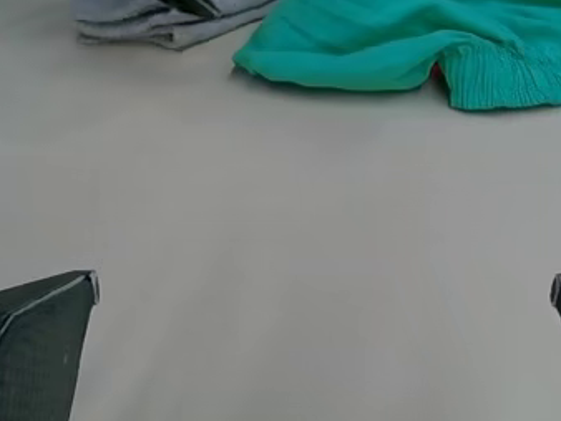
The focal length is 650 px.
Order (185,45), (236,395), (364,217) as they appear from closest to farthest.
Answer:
1. (236,395)
2. (364,217)
3. (185,45)

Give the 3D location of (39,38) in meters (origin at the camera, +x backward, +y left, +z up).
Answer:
(-0.380, 0.140, 0.100)

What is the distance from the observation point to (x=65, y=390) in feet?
0.296

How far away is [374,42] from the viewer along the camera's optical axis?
12.60 inches

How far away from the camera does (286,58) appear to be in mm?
319

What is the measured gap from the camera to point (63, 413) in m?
0.090

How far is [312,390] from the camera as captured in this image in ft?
0.635

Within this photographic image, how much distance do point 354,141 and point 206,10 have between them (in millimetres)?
107

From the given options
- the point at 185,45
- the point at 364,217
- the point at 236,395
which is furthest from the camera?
the point at 185,45

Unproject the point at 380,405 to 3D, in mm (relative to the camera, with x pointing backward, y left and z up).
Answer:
(-187, -29, -57)

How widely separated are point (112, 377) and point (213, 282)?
49 millimetres

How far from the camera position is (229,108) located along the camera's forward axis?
322mm

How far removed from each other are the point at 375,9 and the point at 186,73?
0.104m

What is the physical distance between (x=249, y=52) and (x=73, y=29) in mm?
127

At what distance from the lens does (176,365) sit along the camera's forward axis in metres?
0.204

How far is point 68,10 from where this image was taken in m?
0.410

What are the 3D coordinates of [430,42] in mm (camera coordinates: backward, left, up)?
(-311, -72, 80)

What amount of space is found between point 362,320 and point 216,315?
0.049 meters

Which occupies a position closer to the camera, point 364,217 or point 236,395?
point 236,395

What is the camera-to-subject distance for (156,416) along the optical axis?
190mm

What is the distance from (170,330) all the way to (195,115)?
0.134m

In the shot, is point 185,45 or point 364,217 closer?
point 364,217
